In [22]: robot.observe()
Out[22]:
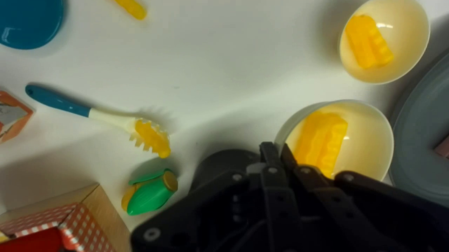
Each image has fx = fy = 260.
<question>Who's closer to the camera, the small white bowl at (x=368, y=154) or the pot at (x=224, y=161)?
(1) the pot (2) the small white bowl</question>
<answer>2</answer>
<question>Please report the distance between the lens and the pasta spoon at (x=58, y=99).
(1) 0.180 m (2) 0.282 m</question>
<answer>2</answer>
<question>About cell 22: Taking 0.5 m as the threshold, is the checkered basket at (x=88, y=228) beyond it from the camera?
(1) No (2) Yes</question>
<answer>1</answer>
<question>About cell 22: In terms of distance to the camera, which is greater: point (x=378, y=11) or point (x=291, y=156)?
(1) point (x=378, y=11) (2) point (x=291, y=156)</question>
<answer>1</answer>
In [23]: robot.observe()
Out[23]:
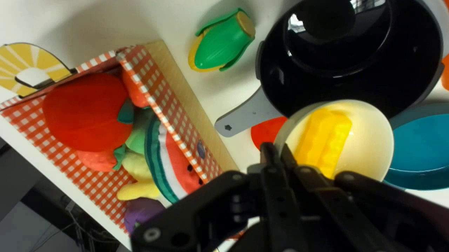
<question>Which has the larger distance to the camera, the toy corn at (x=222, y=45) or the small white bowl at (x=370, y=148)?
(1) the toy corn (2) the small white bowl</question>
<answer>1</answer>
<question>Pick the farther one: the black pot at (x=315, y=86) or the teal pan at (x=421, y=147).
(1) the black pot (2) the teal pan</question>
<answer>2</answer>
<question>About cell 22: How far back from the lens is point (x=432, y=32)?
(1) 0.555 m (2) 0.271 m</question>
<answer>2</answer>
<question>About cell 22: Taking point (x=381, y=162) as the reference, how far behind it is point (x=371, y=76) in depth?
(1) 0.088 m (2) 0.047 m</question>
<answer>1</answer>
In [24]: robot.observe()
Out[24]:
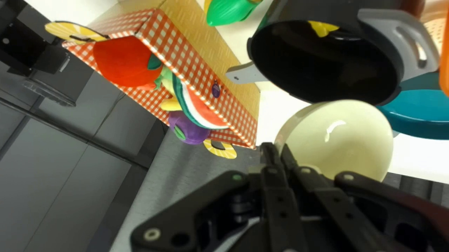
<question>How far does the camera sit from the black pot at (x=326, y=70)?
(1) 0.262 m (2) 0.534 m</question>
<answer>1</answer>
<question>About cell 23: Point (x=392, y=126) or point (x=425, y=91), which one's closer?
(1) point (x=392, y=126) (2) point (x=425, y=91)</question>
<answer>2</answer>
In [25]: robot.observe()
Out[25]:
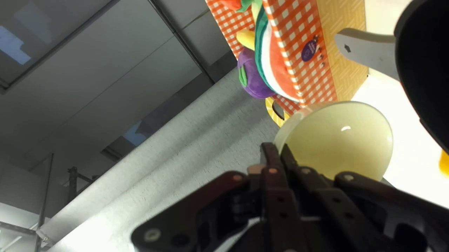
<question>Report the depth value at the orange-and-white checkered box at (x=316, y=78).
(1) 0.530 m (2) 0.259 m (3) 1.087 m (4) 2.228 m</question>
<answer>2</answer>
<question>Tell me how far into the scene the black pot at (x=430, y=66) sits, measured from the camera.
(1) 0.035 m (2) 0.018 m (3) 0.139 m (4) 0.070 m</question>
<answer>3</answer>
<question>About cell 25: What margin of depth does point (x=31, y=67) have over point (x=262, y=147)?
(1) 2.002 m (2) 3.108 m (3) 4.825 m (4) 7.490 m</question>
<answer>1</answer>
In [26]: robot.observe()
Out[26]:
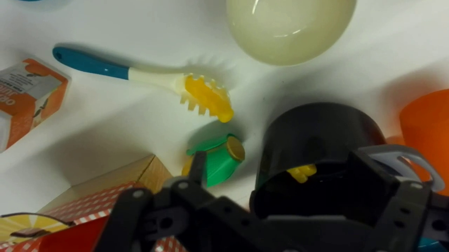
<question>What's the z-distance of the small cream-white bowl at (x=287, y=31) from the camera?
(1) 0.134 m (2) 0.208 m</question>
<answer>2</answer>
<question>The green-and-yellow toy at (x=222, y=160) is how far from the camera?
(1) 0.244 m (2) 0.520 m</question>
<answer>1</answer>
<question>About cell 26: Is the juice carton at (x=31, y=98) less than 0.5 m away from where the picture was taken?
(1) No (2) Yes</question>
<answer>2</answer>
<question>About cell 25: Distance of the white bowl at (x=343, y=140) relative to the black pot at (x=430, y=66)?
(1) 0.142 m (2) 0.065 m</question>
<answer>2</answer>
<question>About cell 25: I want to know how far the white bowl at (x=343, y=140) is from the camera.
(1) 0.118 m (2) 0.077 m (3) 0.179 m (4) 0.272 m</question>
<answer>3</answer>
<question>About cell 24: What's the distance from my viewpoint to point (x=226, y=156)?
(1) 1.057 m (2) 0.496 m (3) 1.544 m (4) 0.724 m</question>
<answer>2</answer>
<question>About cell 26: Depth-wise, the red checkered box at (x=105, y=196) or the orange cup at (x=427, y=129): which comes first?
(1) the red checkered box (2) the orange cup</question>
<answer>2</answer>
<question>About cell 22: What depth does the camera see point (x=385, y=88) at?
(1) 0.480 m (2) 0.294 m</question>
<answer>2</answer>
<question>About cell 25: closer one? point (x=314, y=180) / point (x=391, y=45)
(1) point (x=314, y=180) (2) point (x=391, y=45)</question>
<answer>1</answer>
